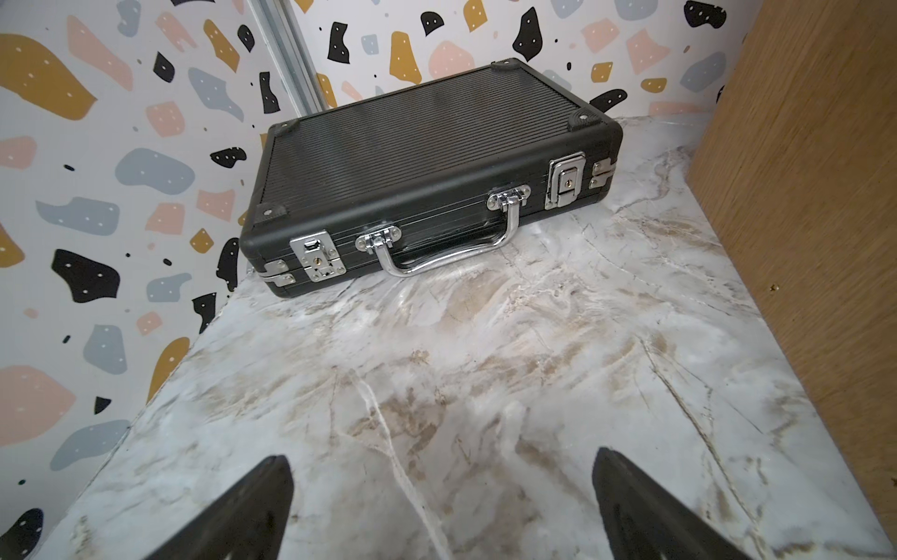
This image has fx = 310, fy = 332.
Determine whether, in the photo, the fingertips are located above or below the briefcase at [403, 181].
Below.
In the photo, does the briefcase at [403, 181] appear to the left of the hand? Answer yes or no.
yes
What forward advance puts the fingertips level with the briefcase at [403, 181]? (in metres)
0.179 metres forward.
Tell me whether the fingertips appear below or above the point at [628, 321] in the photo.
Below.
